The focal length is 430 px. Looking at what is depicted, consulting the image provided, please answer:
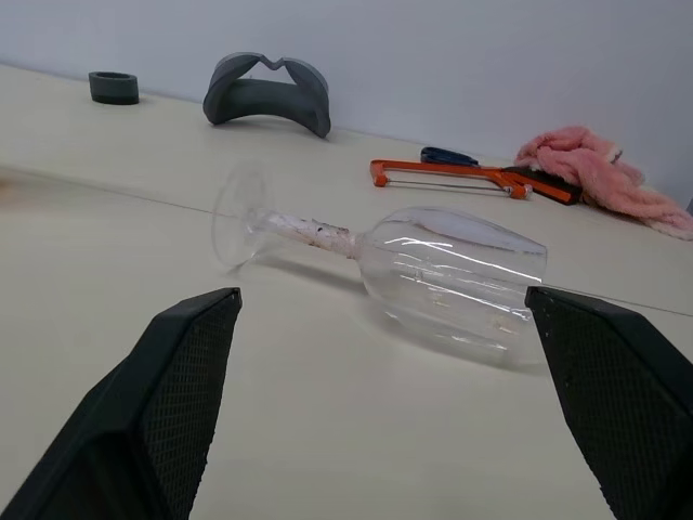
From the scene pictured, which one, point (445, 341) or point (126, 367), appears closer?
point (126, 367)

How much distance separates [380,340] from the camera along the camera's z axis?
228 millimetres

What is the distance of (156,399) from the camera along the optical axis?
6.0cm

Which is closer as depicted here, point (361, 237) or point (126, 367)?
point (126, 367)

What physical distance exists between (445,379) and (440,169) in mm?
371

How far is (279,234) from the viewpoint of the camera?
0.951ft

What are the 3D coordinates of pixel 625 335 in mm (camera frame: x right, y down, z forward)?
(47, 12, 70)

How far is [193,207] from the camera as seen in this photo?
1.133 ft

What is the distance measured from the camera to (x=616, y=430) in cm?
7.1

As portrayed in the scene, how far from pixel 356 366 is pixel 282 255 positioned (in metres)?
0.112

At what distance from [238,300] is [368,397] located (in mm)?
112

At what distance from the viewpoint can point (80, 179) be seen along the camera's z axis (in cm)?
36.5

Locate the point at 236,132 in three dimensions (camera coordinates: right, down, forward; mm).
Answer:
(-139, -171, 568)

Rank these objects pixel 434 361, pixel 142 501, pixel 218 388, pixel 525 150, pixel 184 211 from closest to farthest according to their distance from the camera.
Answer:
pixel 142 501 < pixel 218 388 < pixel 434 361 < pixel 184 211 < pixel 525 150

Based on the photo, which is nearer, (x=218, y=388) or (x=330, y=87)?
(x=218, y=388)

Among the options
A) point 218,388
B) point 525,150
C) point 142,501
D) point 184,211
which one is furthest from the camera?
point 525,150

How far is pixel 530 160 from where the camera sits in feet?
1.812

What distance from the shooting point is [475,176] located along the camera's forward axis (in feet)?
1.782

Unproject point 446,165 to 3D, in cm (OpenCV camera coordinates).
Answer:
(13.3, -12.0, 53.3)

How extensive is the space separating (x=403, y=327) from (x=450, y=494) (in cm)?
10.1

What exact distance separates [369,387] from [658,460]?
0.470 ft

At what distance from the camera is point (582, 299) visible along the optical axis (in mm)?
87

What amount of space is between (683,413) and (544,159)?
0.532 meters
